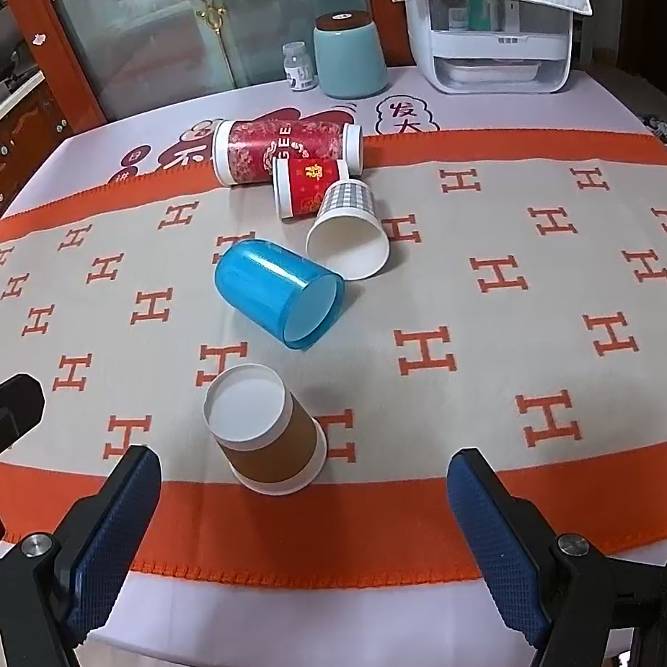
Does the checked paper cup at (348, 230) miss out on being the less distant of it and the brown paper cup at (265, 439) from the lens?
yes
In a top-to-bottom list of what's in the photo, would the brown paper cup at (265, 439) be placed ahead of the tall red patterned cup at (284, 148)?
no
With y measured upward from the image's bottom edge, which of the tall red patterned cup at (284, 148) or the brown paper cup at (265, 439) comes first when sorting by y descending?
the tall red patterned cup
